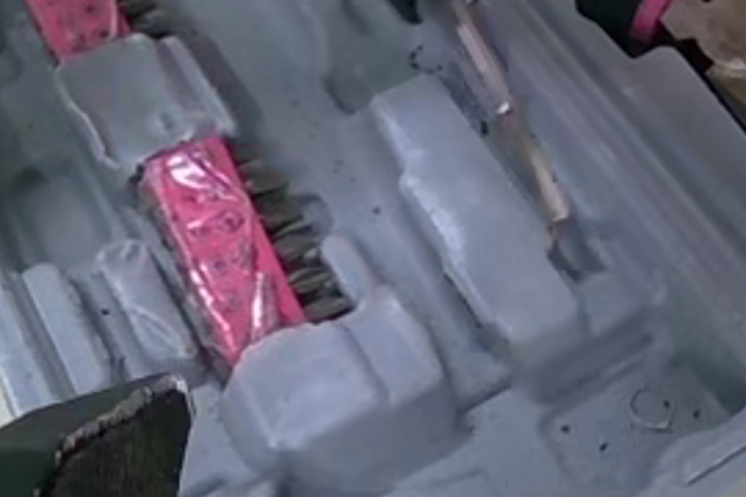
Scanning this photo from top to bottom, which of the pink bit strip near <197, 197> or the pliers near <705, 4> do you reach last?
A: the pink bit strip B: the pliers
A
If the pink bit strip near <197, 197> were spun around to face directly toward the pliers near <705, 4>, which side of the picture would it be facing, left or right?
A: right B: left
A
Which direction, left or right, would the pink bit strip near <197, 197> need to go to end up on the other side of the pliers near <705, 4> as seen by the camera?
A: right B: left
A
